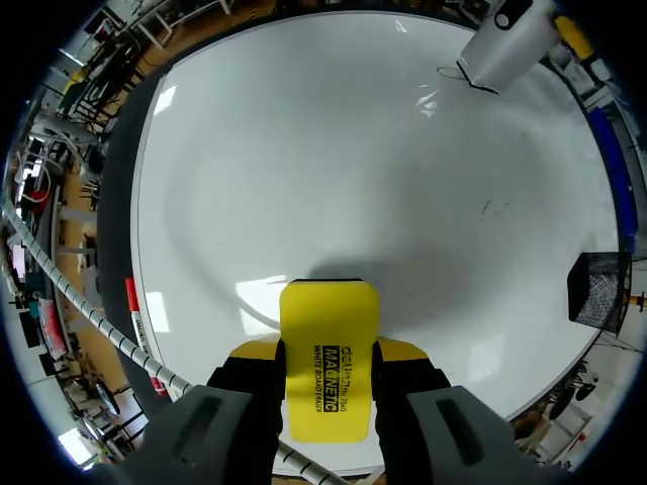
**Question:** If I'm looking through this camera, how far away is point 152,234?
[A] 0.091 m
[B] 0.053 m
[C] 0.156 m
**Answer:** C

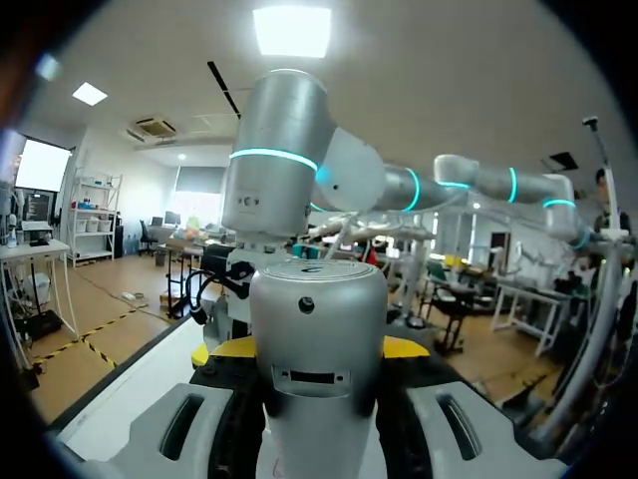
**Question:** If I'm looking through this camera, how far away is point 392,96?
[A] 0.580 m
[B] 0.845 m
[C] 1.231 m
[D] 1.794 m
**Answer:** D

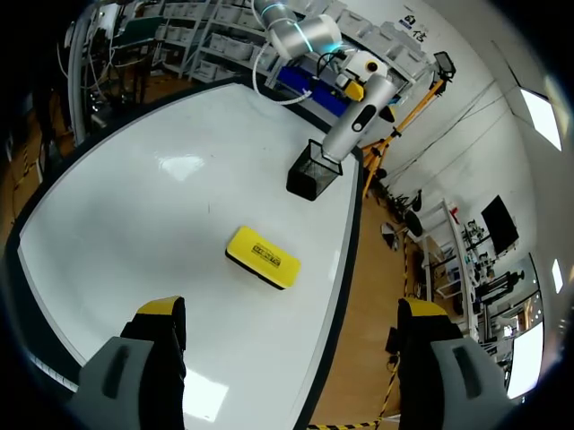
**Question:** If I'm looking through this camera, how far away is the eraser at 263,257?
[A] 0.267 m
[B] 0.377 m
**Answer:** A

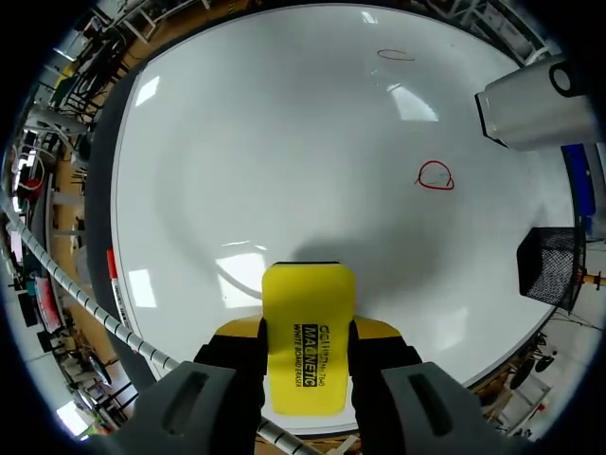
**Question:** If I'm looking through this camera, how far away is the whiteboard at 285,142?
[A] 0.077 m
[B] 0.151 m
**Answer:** B

